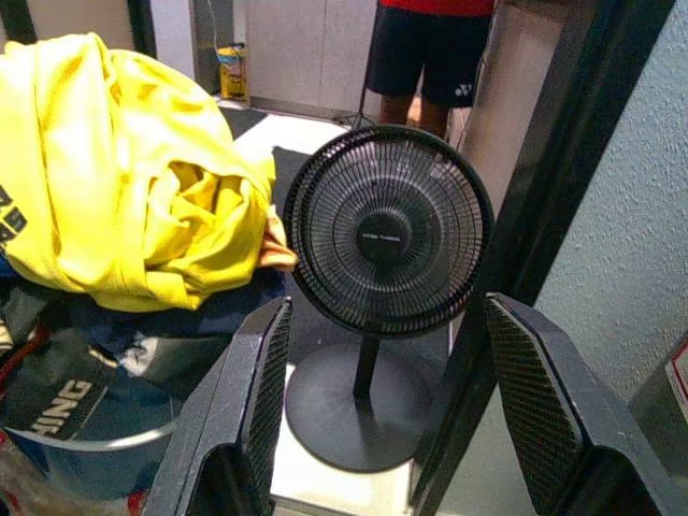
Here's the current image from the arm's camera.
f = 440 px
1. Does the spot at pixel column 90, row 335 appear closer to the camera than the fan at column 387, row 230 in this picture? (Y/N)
Y.
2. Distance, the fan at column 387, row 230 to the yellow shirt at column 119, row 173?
~16.0 inches.
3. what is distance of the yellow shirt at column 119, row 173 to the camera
~13.4 inches.
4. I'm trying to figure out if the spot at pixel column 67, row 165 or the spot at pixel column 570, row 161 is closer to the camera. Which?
The spot at pixel column 67, row 165.
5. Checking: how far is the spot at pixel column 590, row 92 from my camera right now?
~13.5 inches.
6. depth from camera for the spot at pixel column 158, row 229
~13.4 inches.
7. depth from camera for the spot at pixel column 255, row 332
~3.5 inches.
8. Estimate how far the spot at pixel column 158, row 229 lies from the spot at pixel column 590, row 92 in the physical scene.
~14.2 inches.
